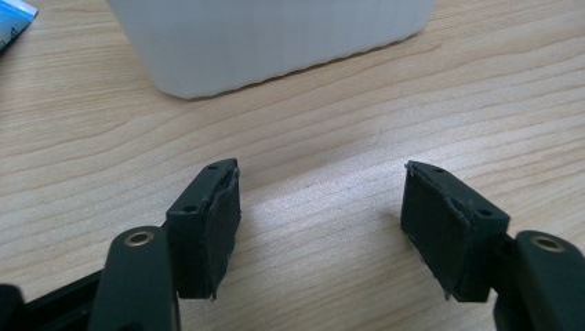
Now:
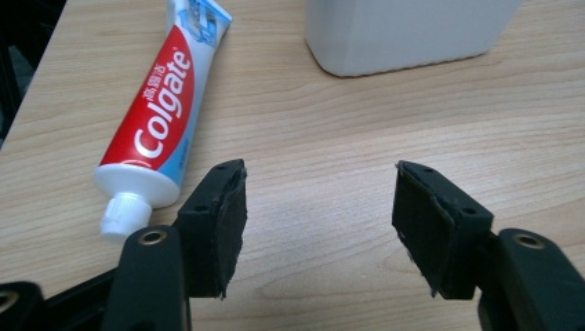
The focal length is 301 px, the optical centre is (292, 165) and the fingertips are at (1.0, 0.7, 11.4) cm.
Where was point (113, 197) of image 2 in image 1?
out of view
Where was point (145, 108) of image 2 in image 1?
out of view
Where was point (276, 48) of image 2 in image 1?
[97, 58]
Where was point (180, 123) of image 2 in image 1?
out of view
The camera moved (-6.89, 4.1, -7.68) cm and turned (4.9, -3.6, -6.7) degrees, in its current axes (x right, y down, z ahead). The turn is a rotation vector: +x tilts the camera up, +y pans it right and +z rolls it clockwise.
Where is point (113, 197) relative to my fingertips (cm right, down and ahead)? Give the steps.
In image 1: out of view, so can't triangulate
Depth ≈ 12.9 cm
Right of the camera = (x − centre x) × depth / focal length = (113 − 292) × 12.9 / 301 = -7.7 cm
Down from the camera = (y − centre y) × depth / focal length = (197 − 165) × 12.9 / 301 = 1.4 cm
From the fingertips = (right, down, depth) − fingertips = (-7.7, 1.4, 12.9) − (1.0, 0.7, 11.4) = (-8.7, 0.7, 1.5) cm
Would the fingertips close on that exact spot? no
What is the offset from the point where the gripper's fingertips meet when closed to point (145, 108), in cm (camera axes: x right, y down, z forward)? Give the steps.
In image 1: out of view, so can't triangulate
Depth ≈ 14.1 cm
Right of the camera = (x − centre x) × depth / focal length = (145 − 292) × 14.1 / 301 = -6.9 cm
Down from the camera = (y − centre y) × depth / focal length = (108 − 165) × 14.1 / 301 = -2.7 cm
From the fingertips = (right, down, depth) − fingertips = (-6.9, -2.7, 14.1) − (1.0, 0.7, 11.4) = (-7.9, -3.4, 2.7) cm
Would the fingertips close on that exact spot? no
